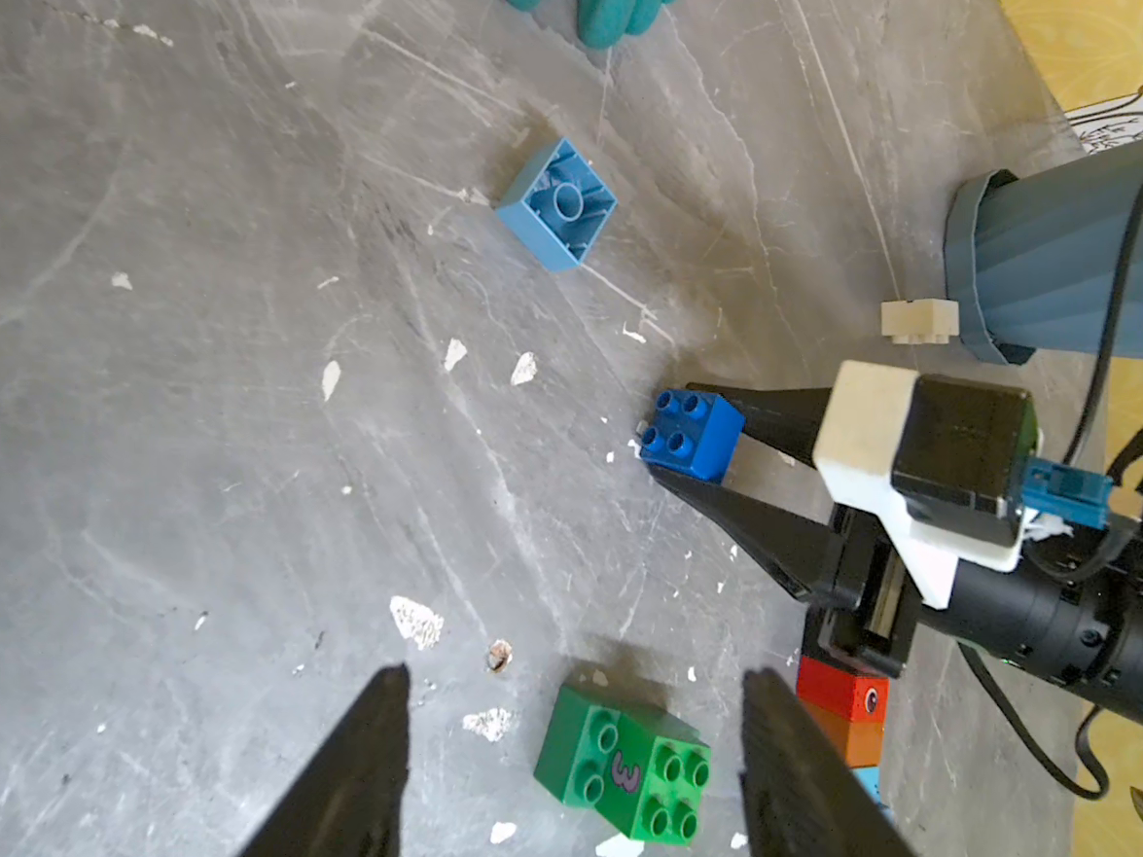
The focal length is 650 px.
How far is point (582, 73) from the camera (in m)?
0.269
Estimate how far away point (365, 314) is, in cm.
21.1
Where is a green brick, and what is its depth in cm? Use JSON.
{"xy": [584, 725], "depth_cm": 23.5}
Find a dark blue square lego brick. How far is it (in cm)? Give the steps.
Pixel: (694, 433)
Edge pixels: (653, 419), (736, 446)
Size in pixels = sqrt((736 - 653)^2 + (446 - 419)^2) = 87 px
Real size: about 3.5 cm
Depth = focal length * real size / size in pixels = 650 * 3.5 / 87 = 26.1 cm
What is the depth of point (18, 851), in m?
0.156
